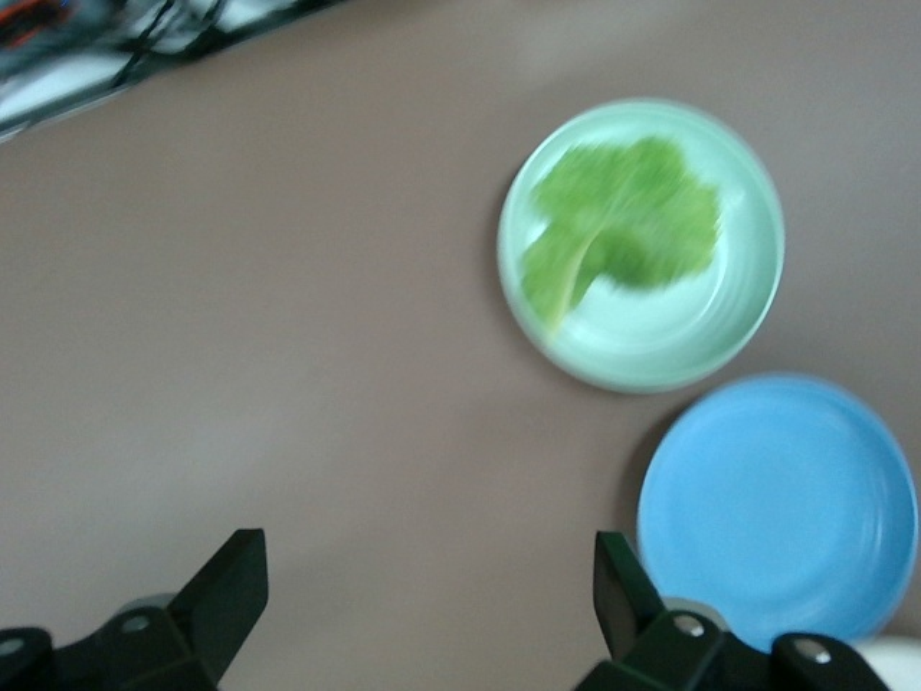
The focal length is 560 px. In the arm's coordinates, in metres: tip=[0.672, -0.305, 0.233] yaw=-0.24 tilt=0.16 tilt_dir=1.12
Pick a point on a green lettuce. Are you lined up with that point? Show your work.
Green lettuce: pixel (631, 216)
Going straight down, the gripper lands at: (440, 460)
Offset right in the picture ≈ 0.134 m
Offset up in the picture ≈ 0.169 m
Picture right, in the arm's axes = (cos(yaw), sin(yaw)) = (cos(-0.24), sin(-0.24)) = (0.971, -0.238)
Picture up, in the arm's axes = (-sin(yaw), cos(yaw)) = (0.238, 0.971)
Move = offset right * picture right + offset up * picture up = 0.134 * (0.971, -0.238) + 0.169 * (0.238, 0.971) = (0.170, 0.132) m
Goal = tip + move = (0.672, -0.305) + (0.170, 0.132) = (0.842, -0.173) m
Length of the move = sqrt(0.170^2 + 0.132^2) = 0.215 m
Lined up (within 0.02 m)? 0.215 >= 0.02, so no
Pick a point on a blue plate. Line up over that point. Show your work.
Blue plate: pixel (779, 503)
Going straight down, the gripper lands at: (440, 460)
Offset right in the picture ≈ 0.246 m
Offset up in the picture ≈ -0.036 m
Picture right, in the arm's axes = (cos(yaw), sin(yaw)) = (cos(-0.24), sin(-0.24)) = (0.971, -0.238)
Picture up, in the arm's axes = (-sin(yaw), cos(yaw)) = (0.238, 0.971)
Move = offset right * picture right + offset up * picture up = 0.246 * (0.971, -0.238) + (-0.036) * (0.238, 0.971) = (0.230, -0.094) m
Goal = tip + move = (0.672, -0.305) + (0.230, -0.094) = (0.902, -0.399) m
Length of the move = sqrt(0.230^2 + (-0.094)^2) = 0.248 m
Already lined up (within 0.02 m)? 0.248 >= 0.02, so no
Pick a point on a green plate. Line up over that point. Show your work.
Green plate: pixel (659, 339)
Going straight down, the gripper lands at: (440, 460)
Offset right in the picture ≈ 0.158 m
Offset up in the picture ≈ 0.085 m
Picture right, in the arm's axes = (cos(yaw), sin(yaw)) = (cos(-0.24), sin(-0.24)) = (0.971, -0.238)
Picture up, in the arm's axes = (-sin(yaw), cos(yaw)) = (0.238, 0.971)
Move = offset right * picture right + offset up * picture up = 0.158 * (0.971, -0.238) + 0.085 * (0.238, 0.971) = (0.174, 0.045) m
Goal = tip + move = (0.672, -0.305) + (0.174, 0.045) = (0.846, -0.260) m
Length of the move = sqrt(0.174^2 + 0.045^2) = 0.180 m
Already lined up (within 0.02 m)? 0.180 >= 0.02, so no
